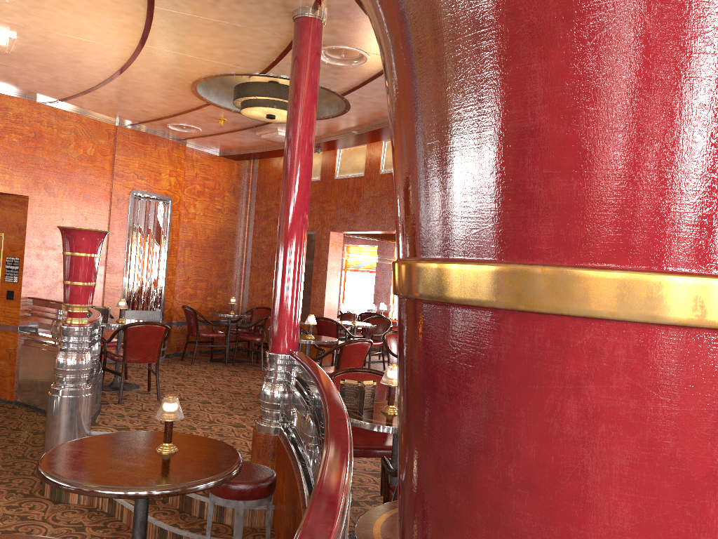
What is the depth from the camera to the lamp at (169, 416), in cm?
283.0
